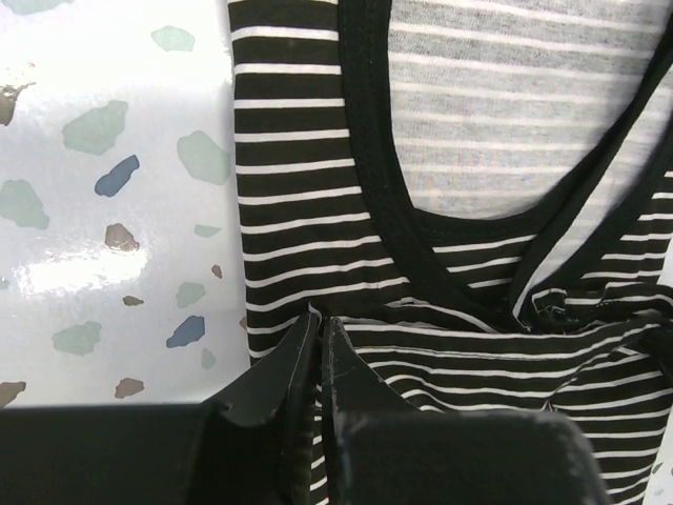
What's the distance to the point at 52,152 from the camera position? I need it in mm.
approx. 119 millimeters
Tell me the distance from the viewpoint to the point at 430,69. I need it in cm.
approx. 14.3 centimeters
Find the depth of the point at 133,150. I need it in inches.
approx. 4.9 inches
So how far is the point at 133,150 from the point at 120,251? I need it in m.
approx. 0.033 meters
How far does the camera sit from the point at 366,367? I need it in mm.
approx. 98 millimeters
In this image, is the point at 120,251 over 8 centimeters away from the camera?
yes
